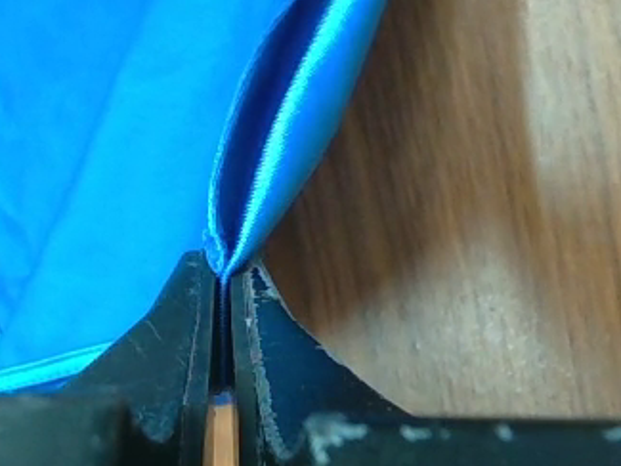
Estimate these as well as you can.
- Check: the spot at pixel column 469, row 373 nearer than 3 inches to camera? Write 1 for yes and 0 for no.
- 0
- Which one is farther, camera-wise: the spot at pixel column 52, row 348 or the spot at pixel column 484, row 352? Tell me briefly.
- The spot at pixel column 52, row 348 lies farther out.
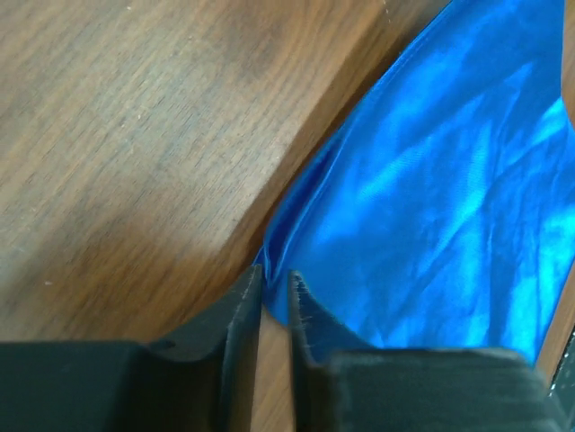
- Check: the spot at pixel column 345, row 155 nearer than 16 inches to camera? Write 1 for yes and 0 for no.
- 1
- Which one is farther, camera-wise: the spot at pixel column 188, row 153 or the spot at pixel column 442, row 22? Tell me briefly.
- The spot at pixel column 442, row 22 lies farther out.
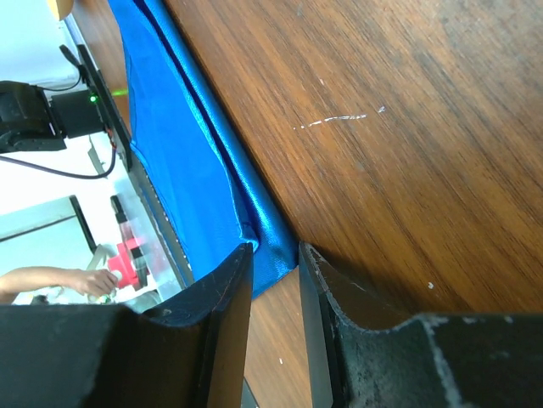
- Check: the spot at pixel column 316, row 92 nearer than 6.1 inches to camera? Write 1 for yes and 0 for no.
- 1
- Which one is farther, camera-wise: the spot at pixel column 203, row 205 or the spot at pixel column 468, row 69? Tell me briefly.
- The spot at pixel column 203, row 205 lies farther out.
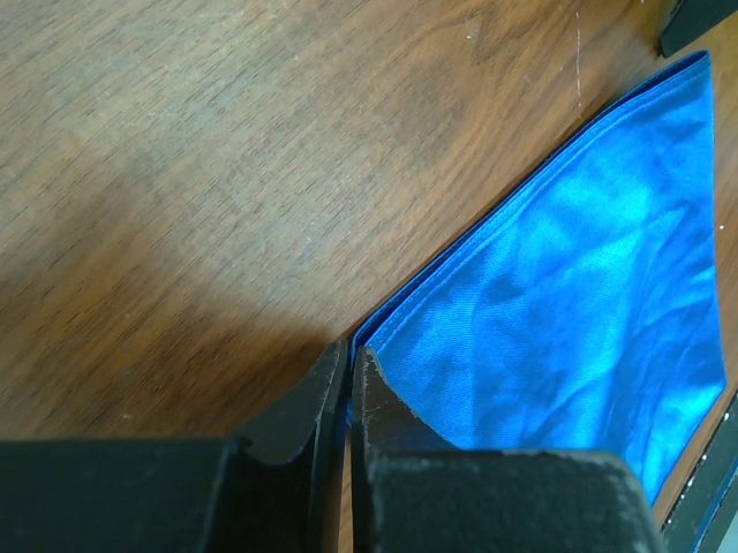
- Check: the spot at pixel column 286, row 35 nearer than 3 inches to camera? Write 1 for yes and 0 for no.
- 0
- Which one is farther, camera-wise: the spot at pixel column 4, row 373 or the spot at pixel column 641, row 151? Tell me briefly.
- The spot at pixel column 641, row 151 lies farther out.
